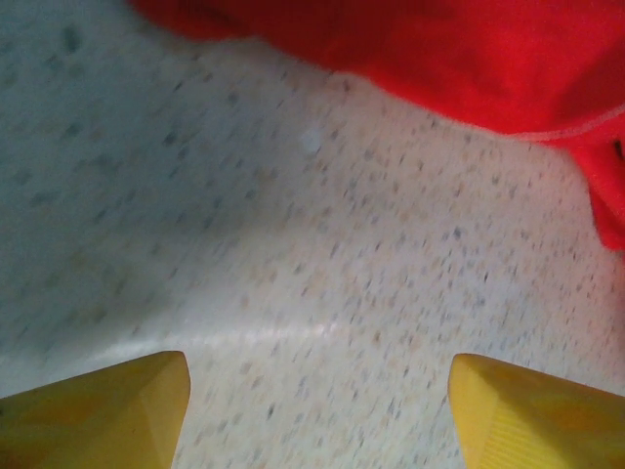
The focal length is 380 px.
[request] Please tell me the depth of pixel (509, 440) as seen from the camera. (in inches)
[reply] 2.6 inches, roughly.
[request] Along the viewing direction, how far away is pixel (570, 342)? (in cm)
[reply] I'd say 20.6 centimeters.
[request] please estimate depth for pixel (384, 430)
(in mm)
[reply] Around 162 millimeters.
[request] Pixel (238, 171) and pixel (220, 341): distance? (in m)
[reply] 0.053 meters
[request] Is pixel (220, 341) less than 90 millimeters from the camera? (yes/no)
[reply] no
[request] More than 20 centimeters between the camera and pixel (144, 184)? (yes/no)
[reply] no
